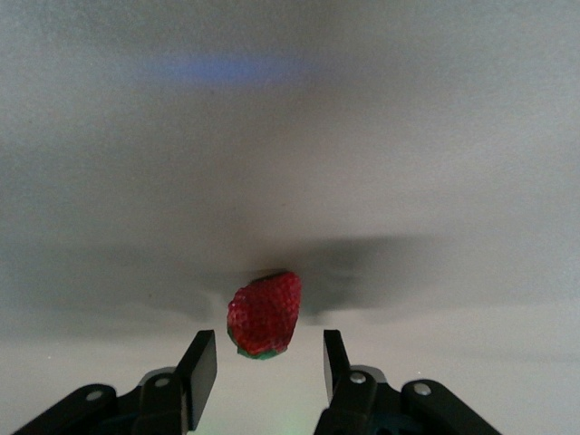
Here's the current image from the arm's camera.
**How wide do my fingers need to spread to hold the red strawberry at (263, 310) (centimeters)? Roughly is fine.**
3 cm

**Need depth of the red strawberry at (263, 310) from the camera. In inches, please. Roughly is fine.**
6 in

